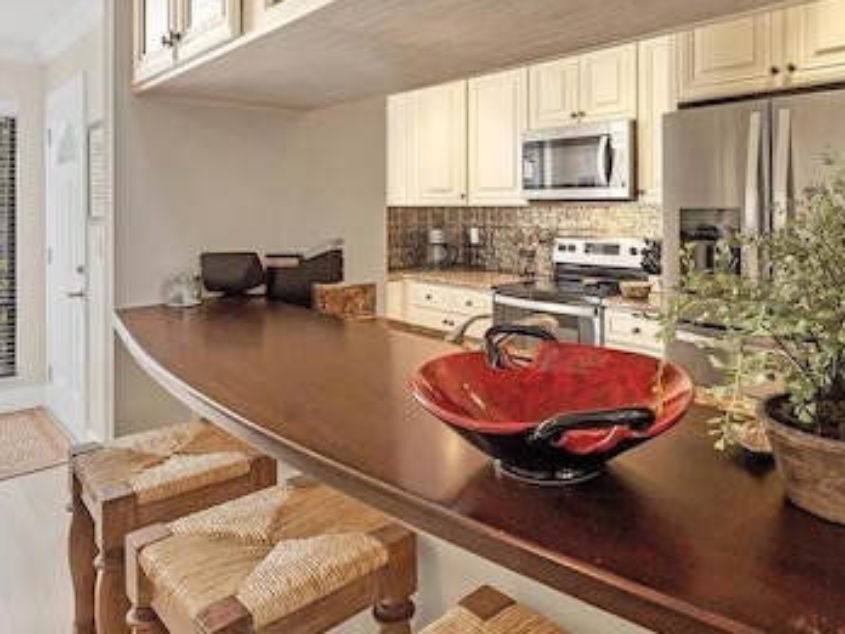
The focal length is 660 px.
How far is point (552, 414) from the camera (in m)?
0.905
